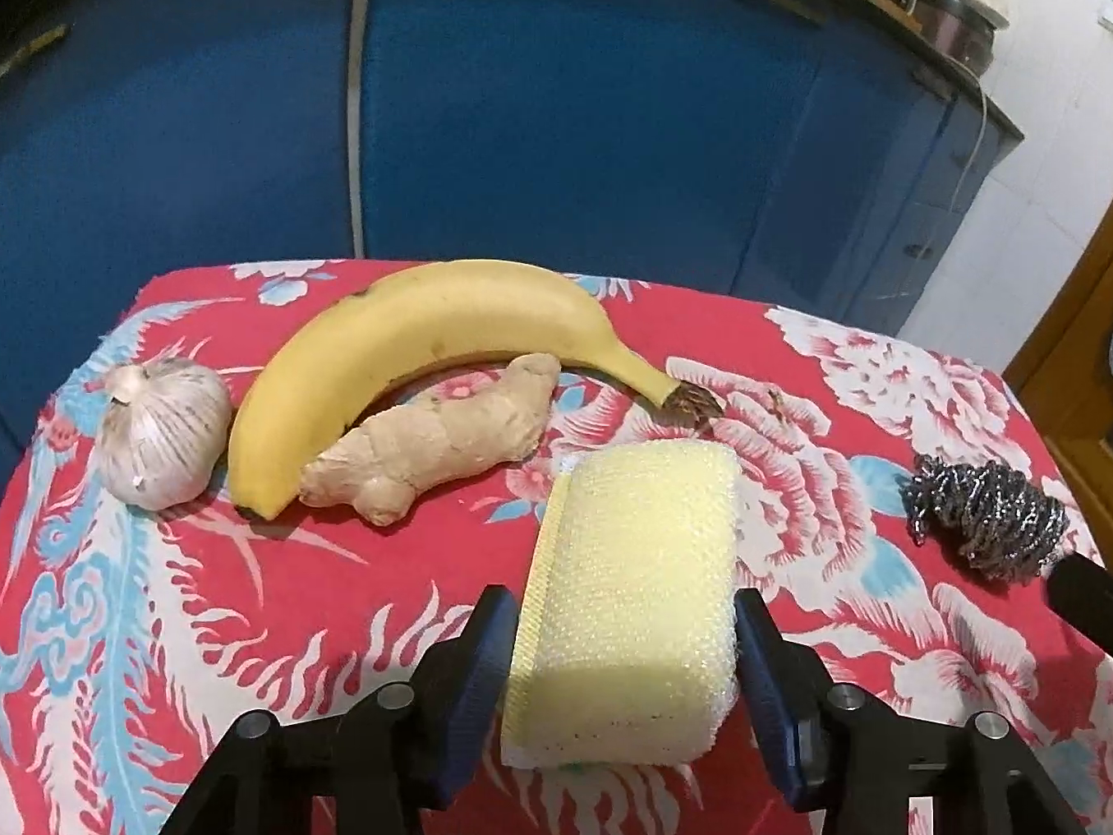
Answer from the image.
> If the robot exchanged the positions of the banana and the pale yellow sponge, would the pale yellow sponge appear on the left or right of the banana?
left
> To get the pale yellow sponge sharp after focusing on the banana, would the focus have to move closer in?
yes
